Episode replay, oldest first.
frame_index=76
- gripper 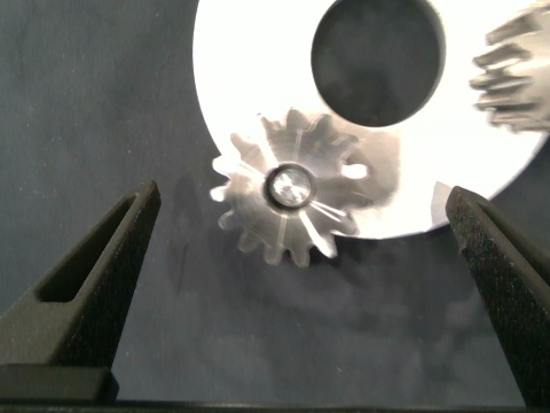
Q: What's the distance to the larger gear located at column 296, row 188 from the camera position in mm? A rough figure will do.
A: approx. 109mm
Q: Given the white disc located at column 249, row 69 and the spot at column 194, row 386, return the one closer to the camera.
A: the white disc located at column 249, row 69
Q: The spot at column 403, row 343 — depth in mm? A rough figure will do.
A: approx. 165mm
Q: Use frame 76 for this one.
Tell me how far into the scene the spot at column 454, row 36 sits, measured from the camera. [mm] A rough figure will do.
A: approx. 137mm
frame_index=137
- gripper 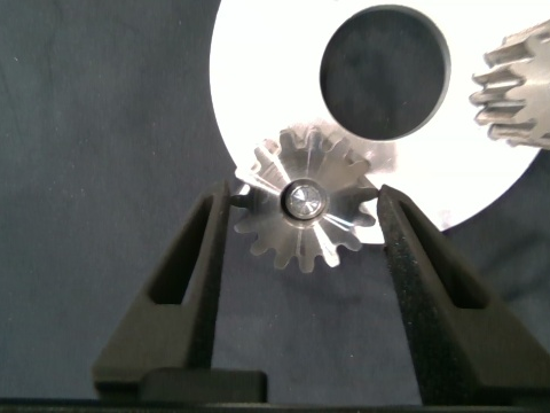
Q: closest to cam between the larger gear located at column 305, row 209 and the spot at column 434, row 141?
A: the larger gear located at column 305, row 209
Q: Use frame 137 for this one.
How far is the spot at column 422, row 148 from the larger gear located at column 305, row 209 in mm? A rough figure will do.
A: approx. 64mm
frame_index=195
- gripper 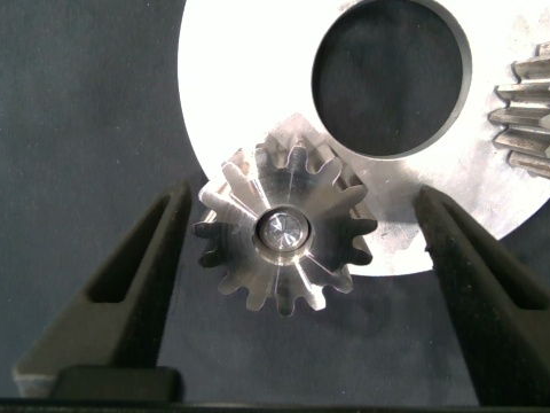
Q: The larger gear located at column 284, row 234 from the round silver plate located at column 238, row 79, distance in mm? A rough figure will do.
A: approx. 55mm
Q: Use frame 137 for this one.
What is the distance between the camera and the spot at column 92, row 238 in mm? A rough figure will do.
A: approx. 170mm
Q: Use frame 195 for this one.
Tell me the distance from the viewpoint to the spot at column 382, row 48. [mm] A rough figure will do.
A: approx. 123mm
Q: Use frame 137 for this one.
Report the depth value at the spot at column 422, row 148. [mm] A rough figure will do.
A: approx. 154mm
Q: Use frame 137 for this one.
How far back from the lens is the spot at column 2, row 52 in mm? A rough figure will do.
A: approx. 153mm
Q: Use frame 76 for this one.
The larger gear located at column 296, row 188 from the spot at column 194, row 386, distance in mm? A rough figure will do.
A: approx. 119mm
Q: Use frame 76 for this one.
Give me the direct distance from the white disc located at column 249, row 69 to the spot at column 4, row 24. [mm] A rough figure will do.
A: approx. 99mm
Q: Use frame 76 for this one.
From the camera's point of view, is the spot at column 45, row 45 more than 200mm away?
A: no
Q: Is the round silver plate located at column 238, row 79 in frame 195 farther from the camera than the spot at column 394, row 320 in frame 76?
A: no
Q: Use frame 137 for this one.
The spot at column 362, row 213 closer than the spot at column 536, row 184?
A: yes
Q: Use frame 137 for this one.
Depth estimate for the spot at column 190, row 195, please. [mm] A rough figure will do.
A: approx. 165mm
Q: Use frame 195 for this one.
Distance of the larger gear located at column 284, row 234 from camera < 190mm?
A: yes
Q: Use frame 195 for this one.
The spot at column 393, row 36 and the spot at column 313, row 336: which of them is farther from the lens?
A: the spot at column 313, row 336
